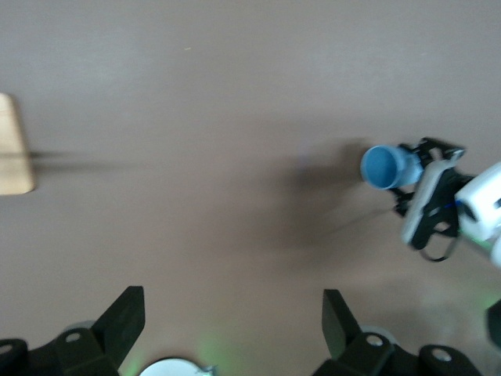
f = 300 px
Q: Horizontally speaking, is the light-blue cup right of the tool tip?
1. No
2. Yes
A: 2
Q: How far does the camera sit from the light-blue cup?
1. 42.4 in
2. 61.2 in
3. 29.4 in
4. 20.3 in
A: 4
